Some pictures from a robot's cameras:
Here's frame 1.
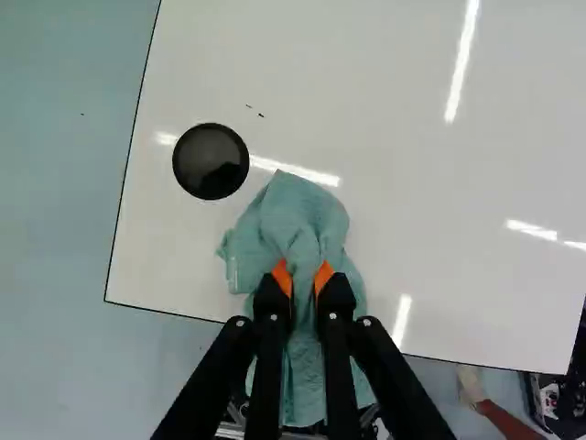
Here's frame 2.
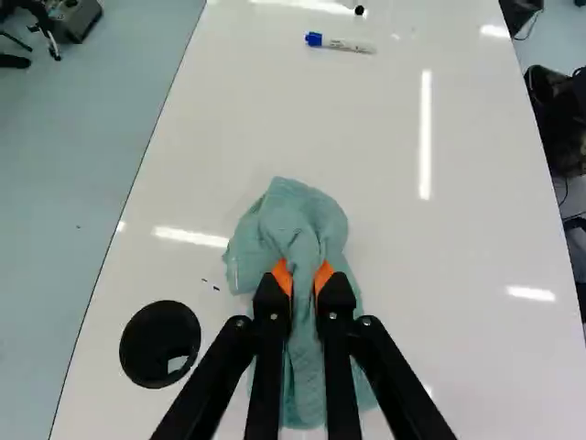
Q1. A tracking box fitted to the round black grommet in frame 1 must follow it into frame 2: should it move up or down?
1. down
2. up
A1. 1.

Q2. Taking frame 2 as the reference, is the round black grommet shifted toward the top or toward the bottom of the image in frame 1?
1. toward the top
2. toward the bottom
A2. 1.

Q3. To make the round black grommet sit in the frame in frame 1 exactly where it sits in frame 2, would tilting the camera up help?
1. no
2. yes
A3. 2.

